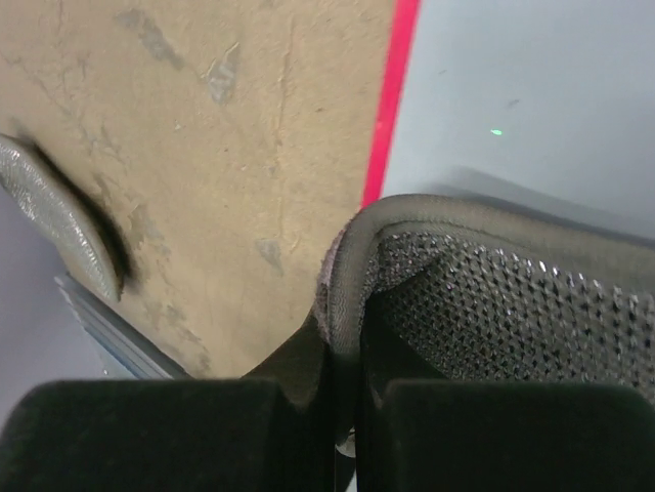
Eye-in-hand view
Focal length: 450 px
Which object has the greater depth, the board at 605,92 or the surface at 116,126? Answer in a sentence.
I think the surface at 116,126.
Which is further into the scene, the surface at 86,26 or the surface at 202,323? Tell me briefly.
Looks like the surface at 202,323.
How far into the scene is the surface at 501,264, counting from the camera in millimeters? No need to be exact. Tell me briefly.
About 102 mm from the camera.
